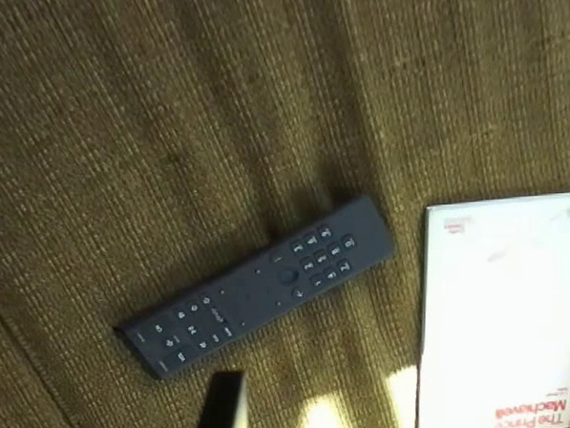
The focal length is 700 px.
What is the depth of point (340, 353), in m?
0.48
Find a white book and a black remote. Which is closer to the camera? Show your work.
White book: pixel (508, 328), depth ≈ 49.4 cm
Black remote: pixel (260, 288), depth ≈ 42.9 cm
Compare the depths: 42.9 < 49.4
Answer: black remote
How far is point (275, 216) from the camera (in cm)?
42.7
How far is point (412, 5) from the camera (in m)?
0.39
